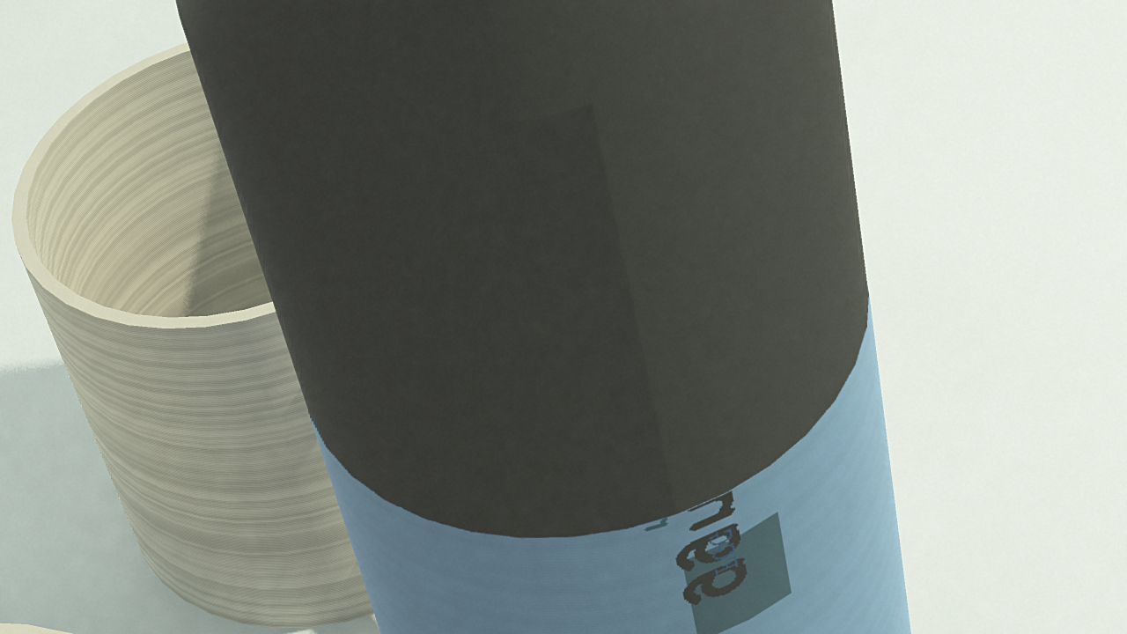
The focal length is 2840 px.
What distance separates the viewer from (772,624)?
0.43 metres

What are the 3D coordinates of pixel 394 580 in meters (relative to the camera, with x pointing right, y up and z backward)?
(-0.026, -0.040, -0.434)

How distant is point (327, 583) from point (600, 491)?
208 mm

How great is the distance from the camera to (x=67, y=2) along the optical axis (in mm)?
783

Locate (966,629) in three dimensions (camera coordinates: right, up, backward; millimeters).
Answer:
(82, -63, -577)

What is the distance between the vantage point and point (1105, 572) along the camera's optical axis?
582 millimetres

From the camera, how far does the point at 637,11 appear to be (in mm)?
350

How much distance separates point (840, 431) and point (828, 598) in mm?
31

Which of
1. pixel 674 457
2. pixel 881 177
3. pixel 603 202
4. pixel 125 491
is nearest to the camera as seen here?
pixel 603 202

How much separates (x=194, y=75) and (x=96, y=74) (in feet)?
0.50

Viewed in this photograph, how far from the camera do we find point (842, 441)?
421 mm

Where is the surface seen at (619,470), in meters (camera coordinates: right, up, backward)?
(0.008, -0.021, -0.396)

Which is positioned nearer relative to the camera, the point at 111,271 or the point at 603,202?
the point at 603,202

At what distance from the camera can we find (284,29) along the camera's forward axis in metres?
0.36

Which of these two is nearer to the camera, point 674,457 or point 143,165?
point 674,457

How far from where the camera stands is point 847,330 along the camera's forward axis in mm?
413

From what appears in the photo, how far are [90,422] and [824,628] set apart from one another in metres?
0.21

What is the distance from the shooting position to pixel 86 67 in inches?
29.92

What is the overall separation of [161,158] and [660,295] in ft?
0.87

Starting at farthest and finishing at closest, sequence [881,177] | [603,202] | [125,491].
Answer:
[881,177] > [125,491] > [603,202]

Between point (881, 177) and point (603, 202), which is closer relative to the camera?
point (603, 202)

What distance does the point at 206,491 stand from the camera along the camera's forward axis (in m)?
0.58
